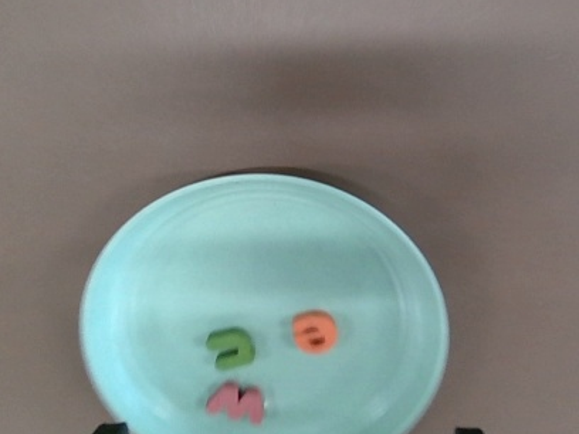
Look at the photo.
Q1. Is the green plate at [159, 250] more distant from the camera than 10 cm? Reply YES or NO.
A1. YES.

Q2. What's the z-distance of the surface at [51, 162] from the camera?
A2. About 29.5 cm.

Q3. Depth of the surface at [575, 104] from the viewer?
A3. About 26.6 cm.

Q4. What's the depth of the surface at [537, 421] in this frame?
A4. About 33.6 cm.

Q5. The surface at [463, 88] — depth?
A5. About 26.7 cm.

